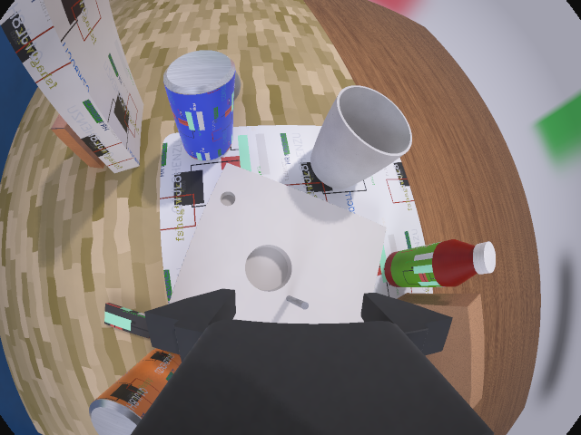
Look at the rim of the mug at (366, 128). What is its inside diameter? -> 3 inches
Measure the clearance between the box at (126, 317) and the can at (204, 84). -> 8 inches
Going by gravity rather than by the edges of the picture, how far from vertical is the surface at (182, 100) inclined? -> 0 deg
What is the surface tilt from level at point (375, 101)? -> 89 deg
